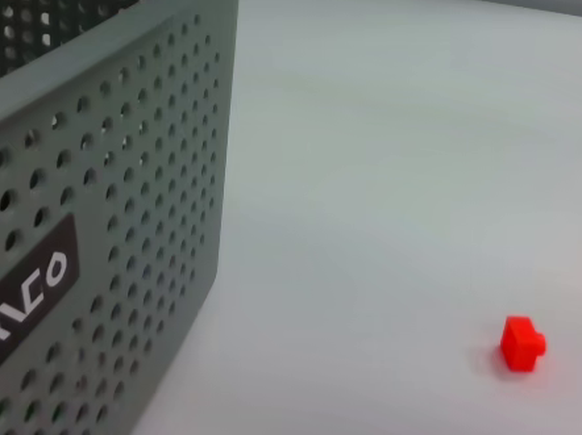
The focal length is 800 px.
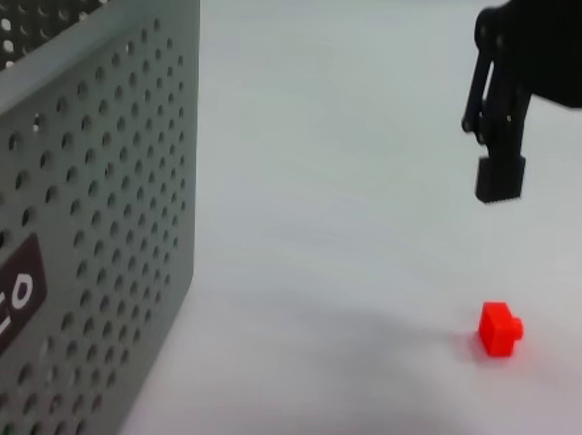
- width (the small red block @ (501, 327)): 1.8 centimeters
